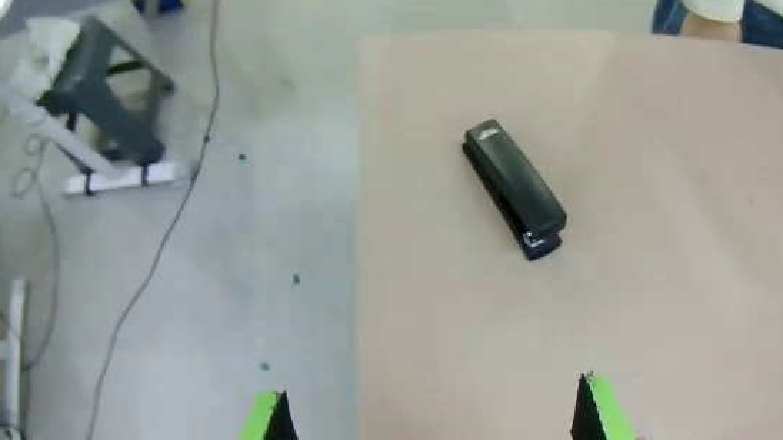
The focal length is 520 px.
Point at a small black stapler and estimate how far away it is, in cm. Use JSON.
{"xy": [526, 202], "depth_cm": 38.5}
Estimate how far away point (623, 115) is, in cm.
45.4
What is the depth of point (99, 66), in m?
1.198
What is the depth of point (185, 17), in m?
1.681
